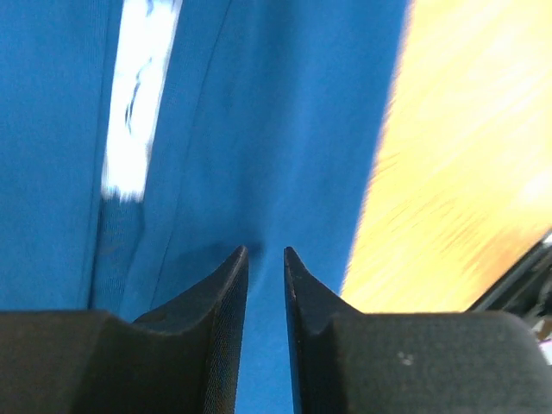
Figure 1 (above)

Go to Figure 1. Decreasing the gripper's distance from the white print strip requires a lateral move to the left.
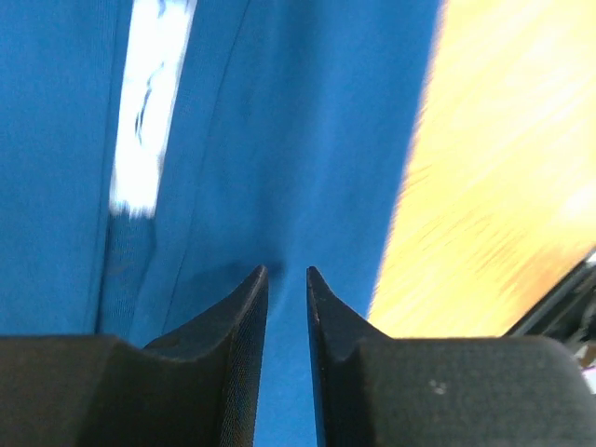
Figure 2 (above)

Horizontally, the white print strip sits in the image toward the left.
